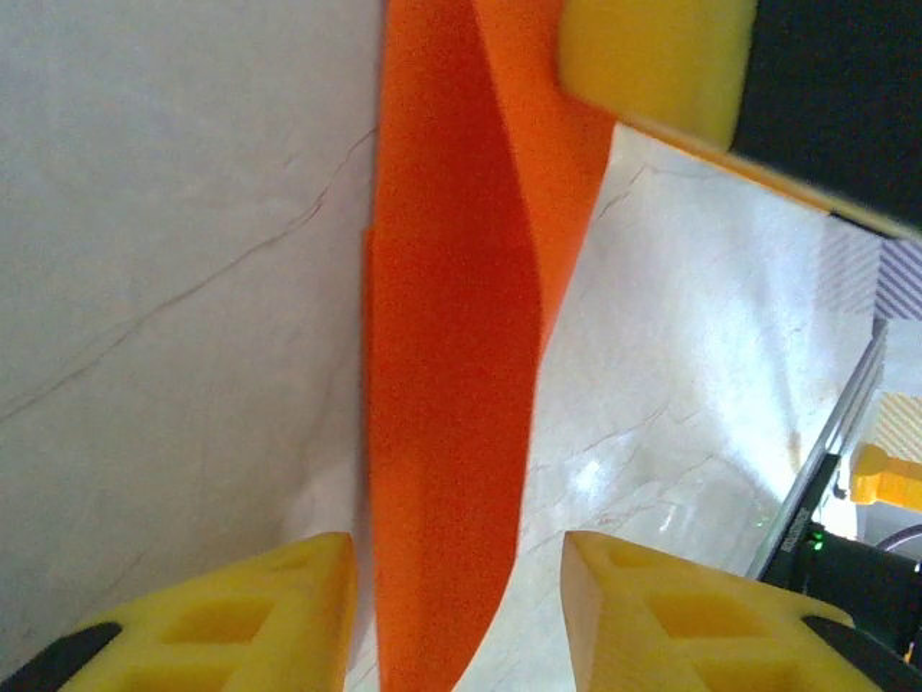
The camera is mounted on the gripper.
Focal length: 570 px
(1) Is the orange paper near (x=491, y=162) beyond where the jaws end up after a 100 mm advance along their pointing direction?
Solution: No
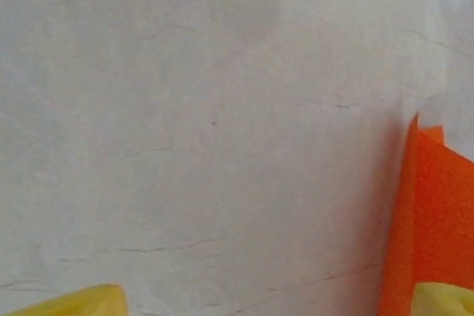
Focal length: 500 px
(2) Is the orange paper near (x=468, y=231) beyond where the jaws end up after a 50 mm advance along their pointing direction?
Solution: Yes
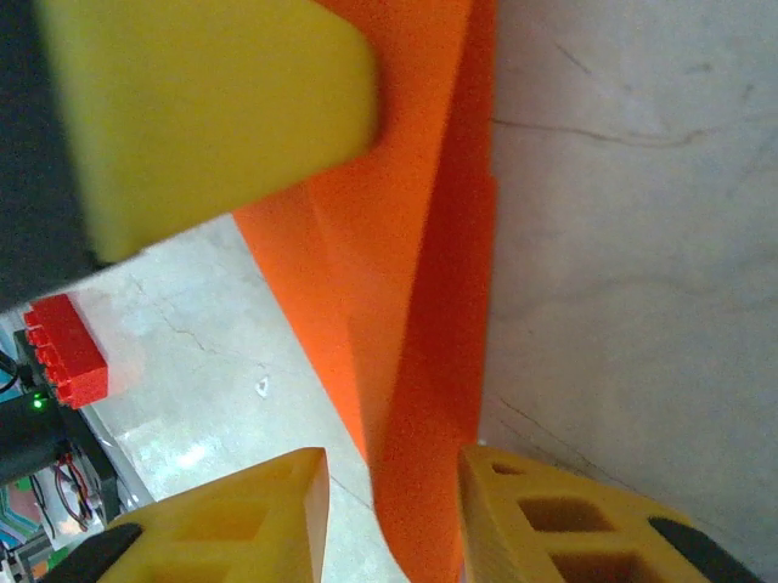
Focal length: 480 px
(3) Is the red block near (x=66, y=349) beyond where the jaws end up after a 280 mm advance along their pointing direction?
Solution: No
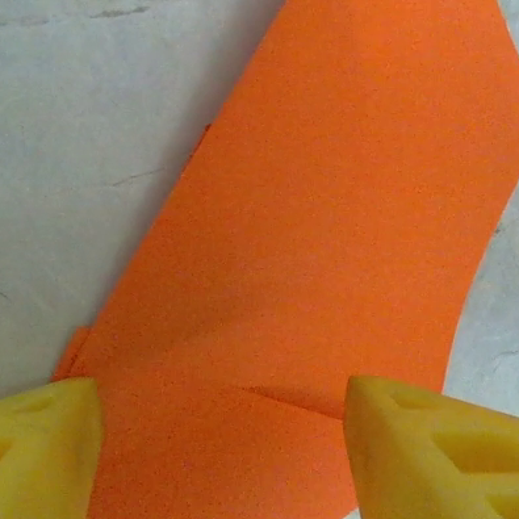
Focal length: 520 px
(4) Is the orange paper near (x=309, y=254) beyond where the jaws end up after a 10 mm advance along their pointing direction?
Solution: Yes
